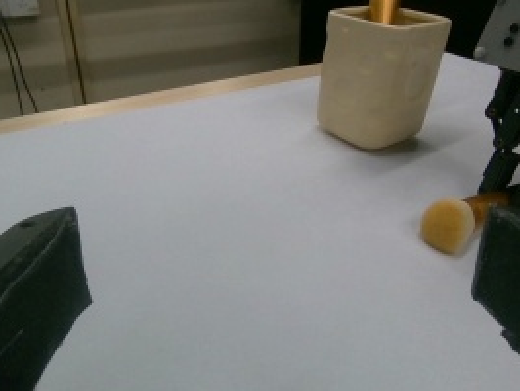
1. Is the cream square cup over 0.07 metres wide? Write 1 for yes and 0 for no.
1
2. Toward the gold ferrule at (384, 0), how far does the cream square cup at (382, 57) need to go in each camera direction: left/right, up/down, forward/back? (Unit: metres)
Right: 0.016 metres; up: 0.064 metres; forward: 0.041 metres
